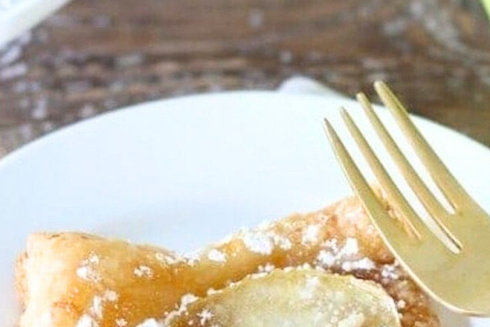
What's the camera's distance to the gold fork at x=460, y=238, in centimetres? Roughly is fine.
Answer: roughly 56 centimetres
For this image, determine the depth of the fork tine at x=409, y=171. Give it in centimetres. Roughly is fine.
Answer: roughly 57 centimetres
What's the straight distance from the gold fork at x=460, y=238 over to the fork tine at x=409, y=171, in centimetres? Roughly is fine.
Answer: roughly 2 centimetres
